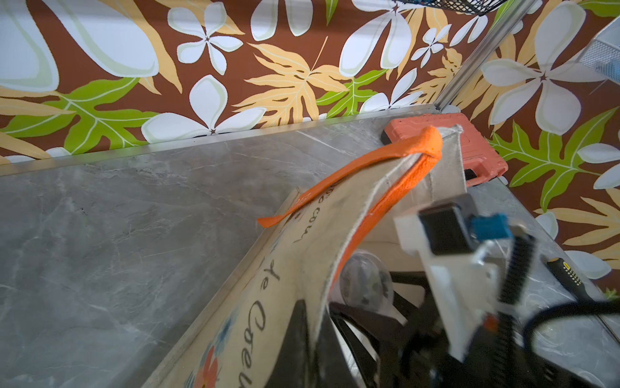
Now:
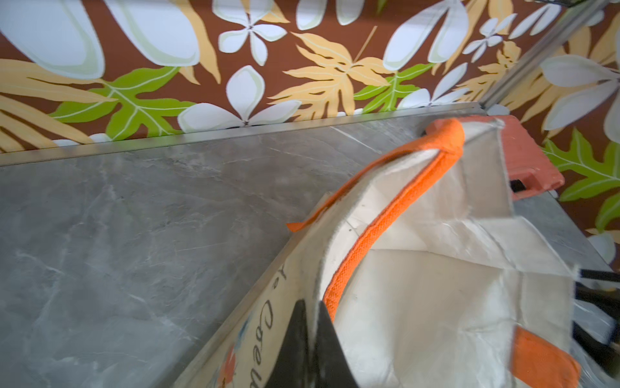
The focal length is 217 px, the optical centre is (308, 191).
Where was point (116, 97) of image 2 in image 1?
[74, 110]
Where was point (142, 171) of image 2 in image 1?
[104, 182]
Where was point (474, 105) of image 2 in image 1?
[429, 106]
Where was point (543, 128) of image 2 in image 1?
[489, 123]
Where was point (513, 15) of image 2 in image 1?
[449, 25]
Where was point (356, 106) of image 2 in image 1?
[319, 111]
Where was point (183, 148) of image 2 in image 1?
[148, 157]
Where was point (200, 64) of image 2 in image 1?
[159, 75]
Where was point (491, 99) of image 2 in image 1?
[444, 100]
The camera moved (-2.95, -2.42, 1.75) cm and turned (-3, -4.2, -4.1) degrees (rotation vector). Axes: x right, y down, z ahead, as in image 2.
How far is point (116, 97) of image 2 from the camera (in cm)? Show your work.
Same point in image 1: (74, 110)
Lens distortion: small
Without the rotation = (74, 110) rotated by (3, 4.2, 4.1) degrees = (108, 88)
Parallax in y = 88 − 97 = -9 px, too small to triangulate
Depth ≈ 31.6 cm
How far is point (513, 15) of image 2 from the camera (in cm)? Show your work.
Same point in image 1: (449, 25)
Lens distortion: small, but non-square pixels can throw off triangulation
Depth ≈ 43.8 cm
